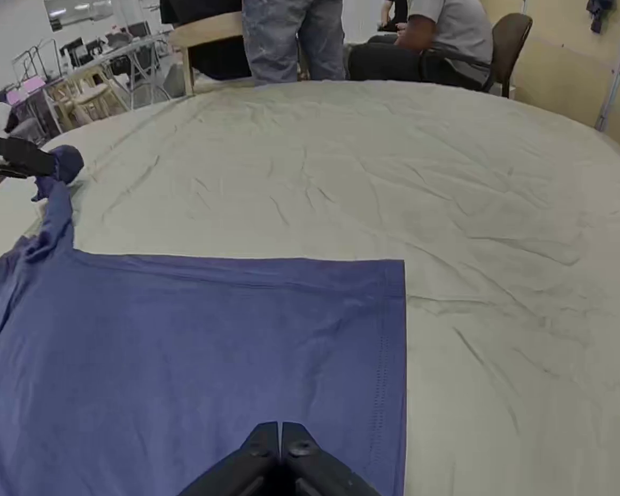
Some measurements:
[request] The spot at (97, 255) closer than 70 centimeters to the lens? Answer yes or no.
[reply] Yes
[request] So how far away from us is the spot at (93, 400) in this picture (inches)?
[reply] The camera is separated from the spot at (93, 400) by 7 inches.
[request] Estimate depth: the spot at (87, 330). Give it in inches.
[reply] The distance from the camera to the spot at (87, 330) is 9 inches.
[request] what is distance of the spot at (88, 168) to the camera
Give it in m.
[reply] In camera coordinates, the spot at (88, 168) has a depth of 0.52 meters.
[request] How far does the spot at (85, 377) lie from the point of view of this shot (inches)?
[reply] Looking through the camera, the spot at (85, 377) is about 8 inches away.
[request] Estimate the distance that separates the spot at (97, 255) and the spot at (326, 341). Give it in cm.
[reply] The straight-line distance between the spot at (97, 255) and the spot at (326, 341) is 29 centimeters.
